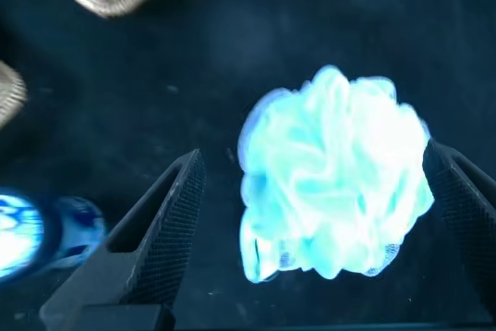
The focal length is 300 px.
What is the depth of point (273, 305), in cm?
23.4
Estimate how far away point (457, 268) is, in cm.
27.6
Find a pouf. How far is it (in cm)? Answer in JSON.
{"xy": [333, 185], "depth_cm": 15.9}
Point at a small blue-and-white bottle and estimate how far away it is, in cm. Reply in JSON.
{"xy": [38, 230], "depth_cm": 14.5}
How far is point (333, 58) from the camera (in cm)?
28.7
